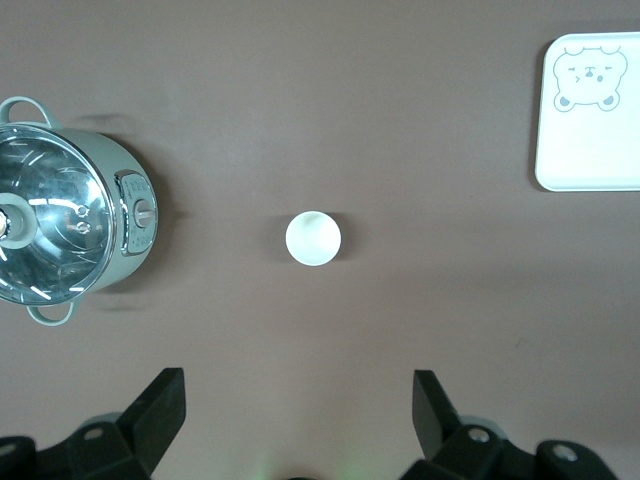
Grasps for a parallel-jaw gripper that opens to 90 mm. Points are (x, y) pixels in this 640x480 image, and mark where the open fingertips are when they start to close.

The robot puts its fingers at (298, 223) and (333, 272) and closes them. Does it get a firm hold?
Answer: No

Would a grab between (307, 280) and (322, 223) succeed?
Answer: No

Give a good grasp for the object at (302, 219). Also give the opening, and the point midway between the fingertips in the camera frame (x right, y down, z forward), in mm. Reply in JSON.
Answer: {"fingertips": [[287, 221], [342, 249]], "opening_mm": 90, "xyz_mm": [-12, -13, 568]}

